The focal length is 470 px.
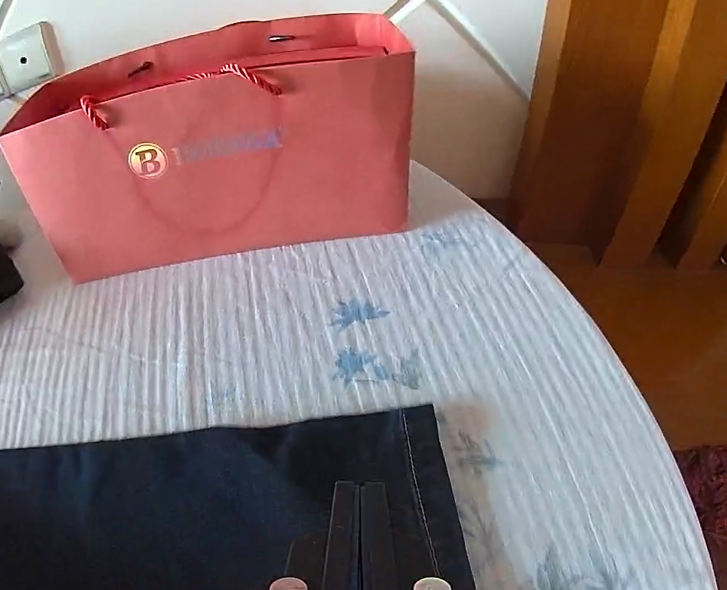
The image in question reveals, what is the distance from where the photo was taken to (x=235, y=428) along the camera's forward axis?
24.5 cm

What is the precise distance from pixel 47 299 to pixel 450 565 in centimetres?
34.3

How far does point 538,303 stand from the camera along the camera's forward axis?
0.987 feet

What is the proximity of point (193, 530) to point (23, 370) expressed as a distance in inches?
7.32

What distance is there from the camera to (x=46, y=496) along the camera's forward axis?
215 millimetres

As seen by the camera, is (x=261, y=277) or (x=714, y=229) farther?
(x=714, y=229)

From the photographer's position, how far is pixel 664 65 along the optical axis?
385 millimetres

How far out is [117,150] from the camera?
254mm

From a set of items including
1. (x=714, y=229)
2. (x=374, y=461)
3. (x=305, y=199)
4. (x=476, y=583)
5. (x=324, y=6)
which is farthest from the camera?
(x=714, y=229)

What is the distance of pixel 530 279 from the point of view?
316 mm

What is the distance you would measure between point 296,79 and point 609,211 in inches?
17.98

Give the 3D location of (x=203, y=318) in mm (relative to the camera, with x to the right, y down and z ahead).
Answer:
(-103, 13, 297)

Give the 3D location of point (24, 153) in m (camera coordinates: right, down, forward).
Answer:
(-0.205, -0.098, 0.232)

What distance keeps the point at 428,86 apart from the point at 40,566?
0.586 m

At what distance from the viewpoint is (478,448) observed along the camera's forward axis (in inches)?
9.24

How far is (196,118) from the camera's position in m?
0.252

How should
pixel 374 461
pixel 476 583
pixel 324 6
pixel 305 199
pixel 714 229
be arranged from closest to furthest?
pixel 476 583, pixel 374 461, pixel 305 199, pixel 324 6, pixel 714 229

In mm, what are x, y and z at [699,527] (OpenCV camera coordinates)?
(191, 119, 194)

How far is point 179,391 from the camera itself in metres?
0.262

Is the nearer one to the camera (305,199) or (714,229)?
(305,199)

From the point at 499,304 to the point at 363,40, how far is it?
21.9 cm

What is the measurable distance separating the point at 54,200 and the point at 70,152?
41 millimetres
